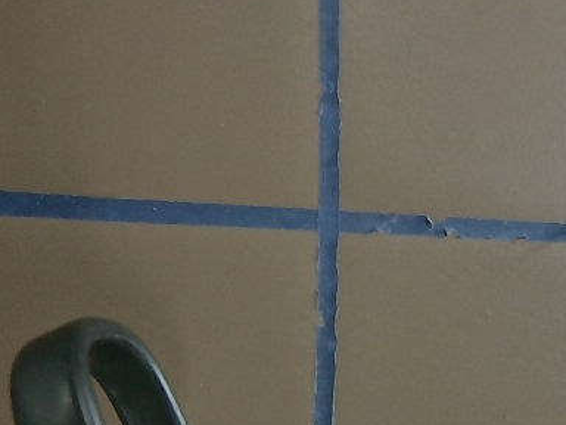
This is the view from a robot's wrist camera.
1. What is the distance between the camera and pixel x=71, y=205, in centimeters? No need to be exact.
28 centimeters
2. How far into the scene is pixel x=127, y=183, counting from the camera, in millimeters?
288 millimeters
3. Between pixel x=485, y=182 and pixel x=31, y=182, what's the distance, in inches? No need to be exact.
8 inches
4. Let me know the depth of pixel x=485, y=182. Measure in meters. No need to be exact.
0.32 meters
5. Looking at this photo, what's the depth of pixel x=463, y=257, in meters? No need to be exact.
0.32 meters
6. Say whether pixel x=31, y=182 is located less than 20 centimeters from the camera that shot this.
no
